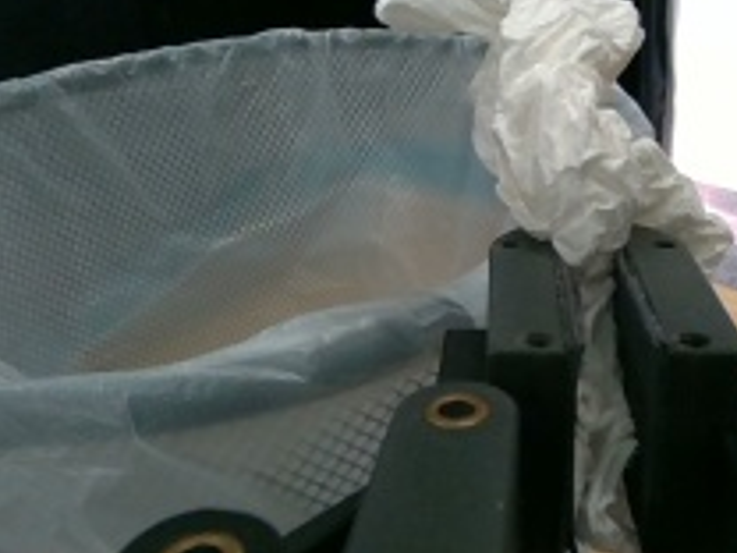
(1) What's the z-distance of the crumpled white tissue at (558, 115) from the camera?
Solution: 4.1in.
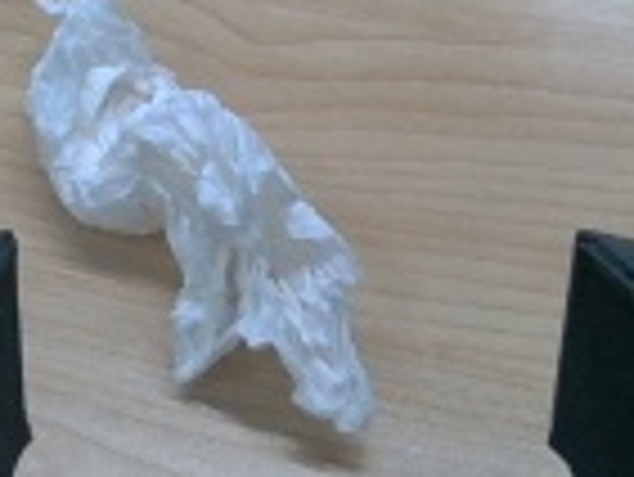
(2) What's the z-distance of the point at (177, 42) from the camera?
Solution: 9.4in.
